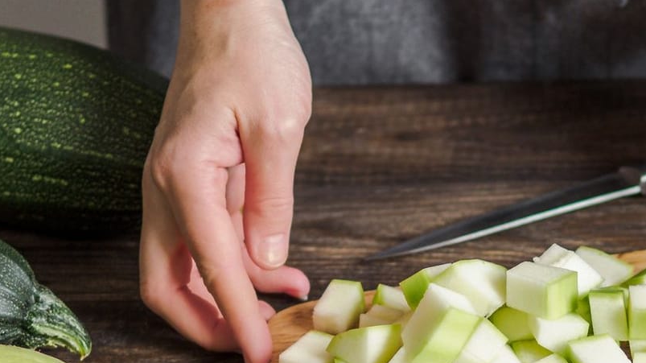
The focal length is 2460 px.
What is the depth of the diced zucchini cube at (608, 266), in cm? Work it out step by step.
Edge pixels: (583, 245), (613, 286)
True size ≈ 2.3 cm
Apparent size = √((613 - 583)² + (286 - 245)²) = 51 px
Distance from the camera = focal length · true size / apparent size = 2460 · 2.3 / 51 = 110.9 cm
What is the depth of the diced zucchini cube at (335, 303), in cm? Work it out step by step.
Edge pixels: (336, 279), (336, 335)
True size ≈ 2.4 cm
Apparent size = 335 - 279 = 56 px
Distance from the camera = focal length · true size / apparent size = 2460 · 2.4 / 56 = 105.4 cm
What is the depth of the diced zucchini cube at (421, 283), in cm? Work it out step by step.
Edge pixels: (444, 263), (409, 306)
True size ≈ 2.4 cm
Apparent size = √((444 - 409)² + (306 - 263)²) = 55 px
Distance from the camera = focal length · true size / apparent size = 2460 · 2.4 / 55 = 107.3 cm
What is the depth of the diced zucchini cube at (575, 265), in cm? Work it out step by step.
Edge pixels: (546, 250), (597, 288)
True size ≈ 2.8 cm
Apparent size = √((597 - 546)² + (288 - 250)²) = 64 px
Distance from the camera = focal length · true size / apparent size = 2460 · 2.8 / 64 = 107.6 cm
